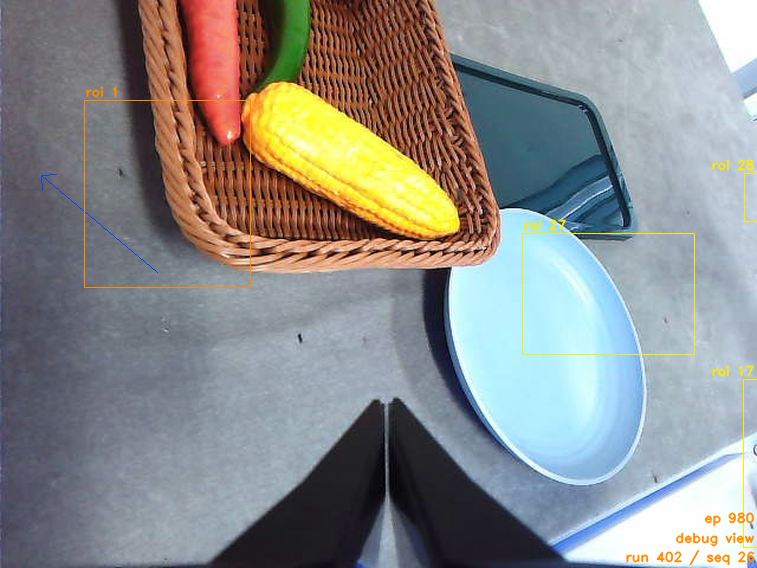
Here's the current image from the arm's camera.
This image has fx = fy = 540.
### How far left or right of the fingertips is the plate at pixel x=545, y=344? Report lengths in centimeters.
12.1 cm to the right.

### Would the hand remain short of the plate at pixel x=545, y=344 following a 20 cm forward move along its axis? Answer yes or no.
Yes.

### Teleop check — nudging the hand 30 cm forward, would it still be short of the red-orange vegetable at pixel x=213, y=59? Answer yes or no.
No.

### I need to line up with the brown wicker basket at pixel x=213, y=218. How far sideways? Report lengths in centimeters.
7.6 cm to the left.

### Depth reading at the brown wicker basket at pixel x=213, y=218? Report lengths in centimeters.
23.3 cm.

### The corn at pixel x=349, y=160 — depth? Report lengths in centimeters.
29.3 cm.

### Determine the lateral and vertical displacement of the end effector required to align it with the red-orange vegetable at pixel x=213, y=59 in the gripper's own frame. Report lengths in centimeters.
9.4 cm to the left and 8.3 cm up.

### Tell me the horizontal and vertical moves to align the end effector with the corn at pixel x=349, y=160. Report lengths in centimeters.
2.2 cm to the left and 3.2 cm up.

